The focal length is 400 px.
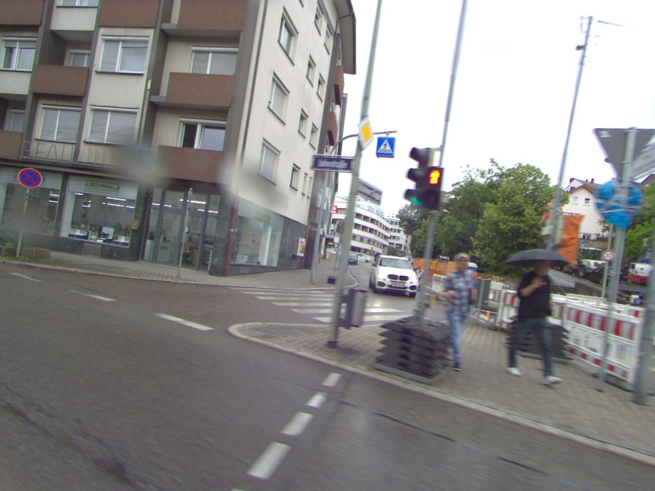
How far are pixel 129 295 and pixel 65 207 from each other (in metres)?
11.4

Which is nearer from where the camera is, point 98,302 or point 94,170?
point 98,302

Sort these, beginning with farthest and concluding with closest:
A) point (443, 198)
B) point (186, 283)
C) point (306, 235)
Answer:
point (306, 235) → point (186, 283) → point (443, 198)

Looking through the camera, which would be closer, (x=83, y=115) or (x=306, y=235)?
(x=83, y=115)

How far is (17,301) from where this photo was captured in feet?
24.2

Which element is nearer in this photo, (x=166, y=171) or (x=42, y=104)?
(x=166, y=171)

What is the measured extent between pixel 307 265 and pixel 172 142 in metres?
12.9

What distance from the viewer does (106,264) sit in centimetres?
1510

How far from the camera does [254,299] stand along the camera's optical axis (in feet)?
36.8

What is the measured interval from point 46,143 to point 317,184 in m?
13.8

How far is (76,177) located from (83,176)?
2.03 feet

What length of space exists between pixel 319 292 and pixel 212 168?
6210 mm

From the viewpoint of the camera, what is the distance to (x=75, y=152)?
57.9ft

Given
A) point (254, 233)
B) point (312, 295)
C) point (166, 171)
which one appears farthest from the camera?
point (254, 233)

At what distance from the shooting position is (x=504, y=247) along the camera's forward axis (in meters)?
31.3

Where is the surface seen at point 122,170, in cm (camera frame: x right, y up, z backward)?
(-836, 294, -1695)

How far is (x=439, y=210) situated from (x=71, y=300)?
7110mm

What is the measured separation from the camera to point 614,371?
21.0 ft

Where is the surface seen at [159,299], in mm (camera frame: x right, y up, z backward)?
(-3846, -1198, -9426)

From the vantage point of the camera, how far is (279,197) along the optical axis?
68.2ft

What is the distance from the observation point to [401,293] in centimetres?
1982

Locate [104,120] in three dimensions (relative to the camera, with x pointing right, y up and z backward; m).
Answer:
(-9.36, 5.03, -17.52)

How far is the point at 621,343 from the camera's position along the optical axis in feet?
20.9
